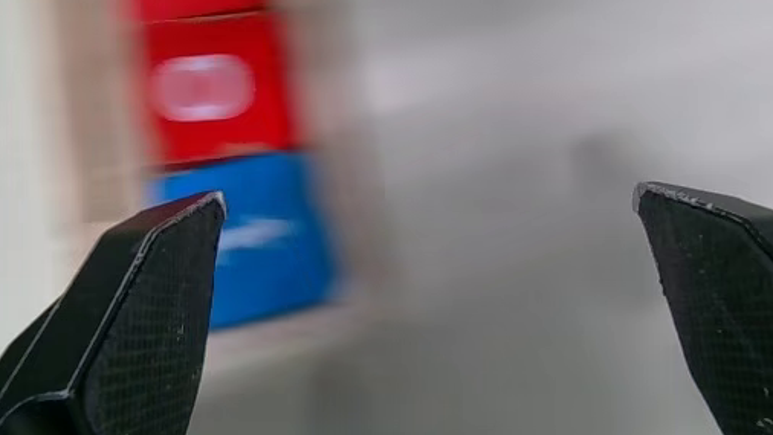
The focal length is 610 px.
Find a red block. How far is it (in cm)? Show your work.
Pixel: (217, 78)
Endpoints: (145, 96), (285, 80)
Apparent size = sqrt((285 - 145)^2 + (96 - 80)^2) = 141 px
True size ≈ 3.0 cm
Depth = focal length * true size / apparent size = 610 * 3.0 / 141 = 13.0 cm
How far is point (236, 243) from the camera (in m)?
0.123
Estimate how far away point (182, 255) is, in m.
0.083
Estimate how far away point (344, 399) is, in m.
0.131
